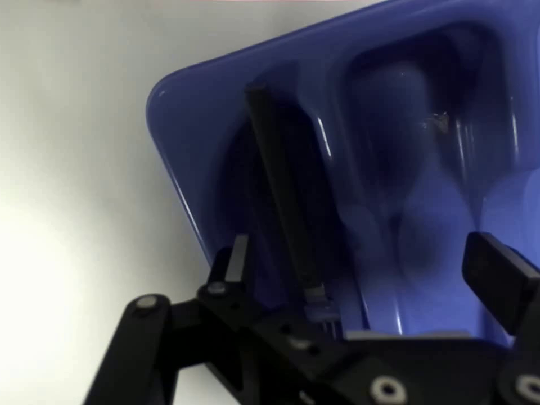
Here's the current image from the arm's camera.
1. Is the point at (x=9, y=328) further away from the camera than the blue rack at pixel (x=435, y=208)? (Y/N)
Y.
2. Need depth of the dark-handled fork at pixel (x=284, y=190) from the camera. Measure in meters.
Roughly 0.162 m.
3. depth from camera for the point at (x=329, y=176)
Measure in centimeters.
Roughly 16.6 cm.
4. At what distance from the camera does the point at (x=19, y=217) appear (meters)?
Roughly 0.240 m.
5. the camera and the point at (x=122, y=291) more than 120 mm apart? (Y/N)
Y.
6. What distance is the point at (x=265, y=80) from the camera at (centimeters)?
Roughly 14.2 cm.
